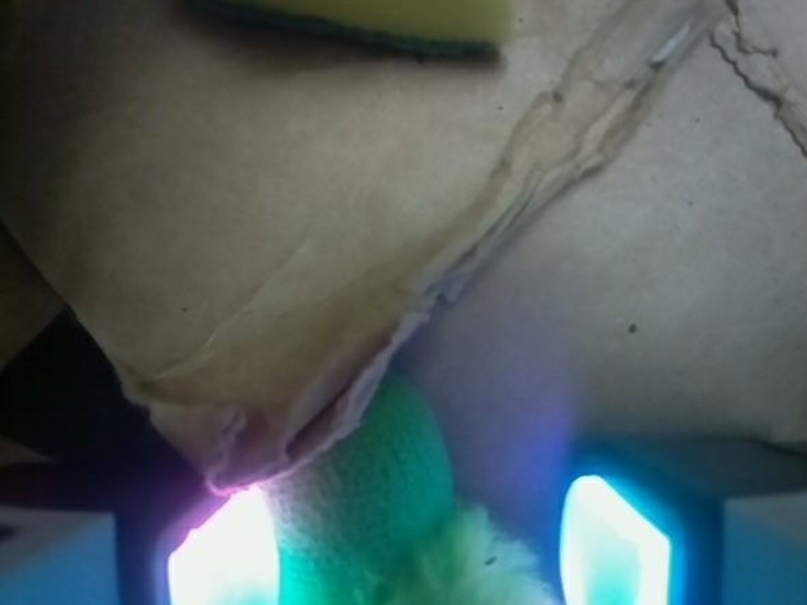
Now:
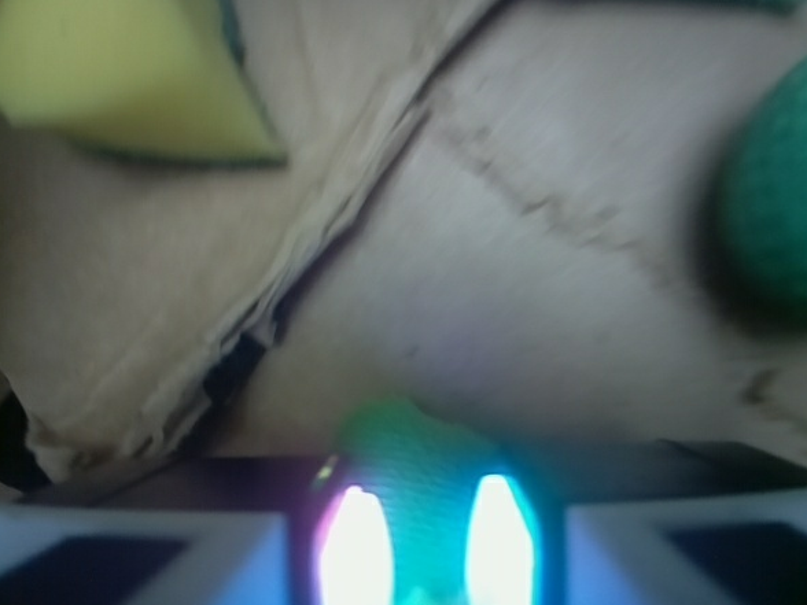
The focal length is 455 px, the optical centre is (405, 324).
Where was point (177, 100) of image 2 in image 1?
out of view
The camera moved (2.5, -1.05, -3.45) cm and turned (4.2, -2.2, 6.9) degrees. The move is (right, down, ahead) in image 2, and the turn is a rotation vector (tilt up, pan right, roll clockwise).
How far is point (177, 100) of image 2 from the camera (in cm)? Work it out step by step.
Match in image 1: out of view, so can't triangulate
Depth ≈ 6.1 cm
